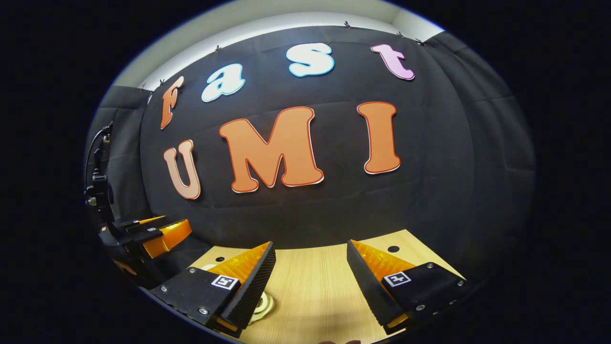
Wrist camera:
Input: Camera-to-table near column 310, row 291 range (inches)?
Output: 15.5
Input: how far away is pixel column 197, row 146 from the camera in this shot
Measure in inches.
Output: 20.8
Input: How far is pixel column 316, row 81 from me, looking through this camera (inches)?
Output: 18.4
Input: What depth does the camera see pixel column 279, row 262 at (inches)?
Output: 23.3
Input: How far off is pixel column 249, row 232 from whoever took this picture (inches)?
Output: 25.3
